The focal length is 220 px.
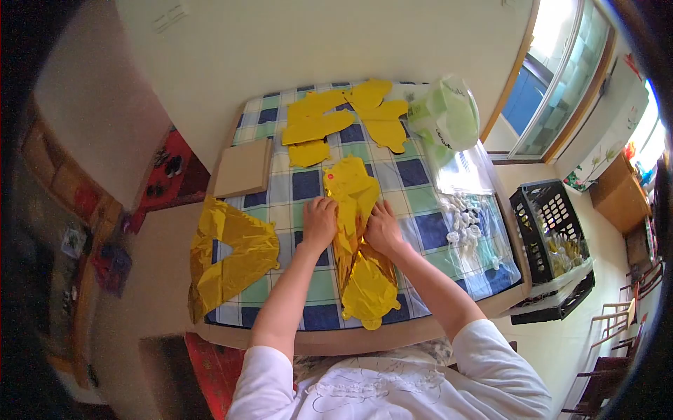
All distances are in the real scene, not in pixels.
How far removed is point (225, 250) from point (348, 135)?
0.489 meters

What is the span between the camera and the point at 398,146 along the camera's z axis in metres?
0.613

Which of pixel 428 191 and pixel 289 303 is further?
pixel 428 191

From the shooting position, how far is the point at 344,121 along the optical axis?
67.3 centimetres

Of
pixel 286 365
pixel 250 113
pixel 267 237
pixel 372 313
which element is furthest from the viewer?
pixel 250 113

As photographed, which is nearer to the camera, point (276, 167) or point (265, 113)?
point (276, 167)

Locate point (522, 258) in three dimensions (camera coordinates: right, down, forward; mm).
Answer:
(513, 142, 441)

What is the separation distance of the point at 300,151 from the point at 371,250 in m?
0.358

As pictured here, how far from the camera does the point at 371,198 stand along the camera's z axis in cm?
52.1

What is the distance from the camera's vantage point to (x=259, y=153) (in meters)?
0.607

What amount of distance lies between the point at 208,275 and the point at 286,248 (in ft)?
0.758

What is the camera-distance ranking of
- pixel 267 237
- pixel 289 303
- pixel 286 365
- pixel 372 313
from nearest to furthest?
pixel 286 365 → pixel 289 303 → pixel 372 313 → pixel 267 237

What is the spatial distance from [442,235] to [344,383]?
39.1 centimetres

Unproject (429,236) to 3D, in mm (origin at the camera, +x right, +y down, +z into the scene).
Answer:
(210, 68, 484)

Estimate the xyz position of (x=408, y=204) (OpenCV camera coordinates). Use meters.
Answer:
(0.169, -0.011, 0.529)

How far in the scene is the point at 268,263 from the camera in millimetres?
470

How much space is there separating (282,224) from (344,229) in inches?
6.02

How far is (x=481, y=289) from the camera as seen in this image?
40.6cm

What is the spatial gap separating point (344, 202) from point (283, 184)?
17.5 cm

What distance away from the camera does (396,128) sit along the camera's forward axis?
65.0 centimetres

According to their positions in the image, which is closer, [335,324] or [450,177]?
[335,324]

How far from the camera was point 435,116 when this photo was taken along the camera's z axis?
0.527 meters

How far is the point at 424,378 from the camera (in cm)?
24.0
